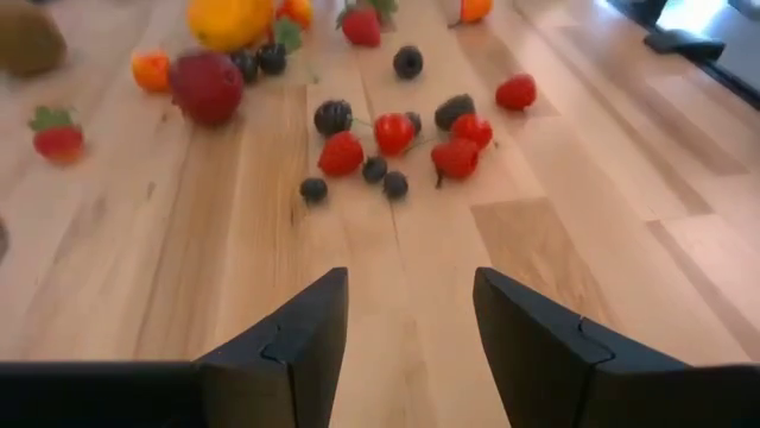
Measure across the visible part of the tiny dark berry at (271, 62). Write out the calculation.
True size ≈ 2.3 cm
Endpoints: (271, 43), (271, 74)
Size in the image = 74 - 43 = 31 px
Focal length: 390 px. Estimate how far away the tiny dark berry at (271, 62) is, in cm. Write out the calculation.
Distance from the camera = focal length * true size / size in the image = 390 * 2.3 / 31 = 28.9 cm
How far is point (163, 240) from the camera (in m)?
0.200
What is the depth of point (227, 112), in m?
0.256
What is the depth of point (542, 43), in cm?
34.2
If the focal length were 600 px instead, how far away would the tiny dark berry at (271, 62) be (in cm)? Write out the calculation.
Distance from the camera = focal length * true size / size in the image = 600 * 2.3 / 31 = 44.5 cm
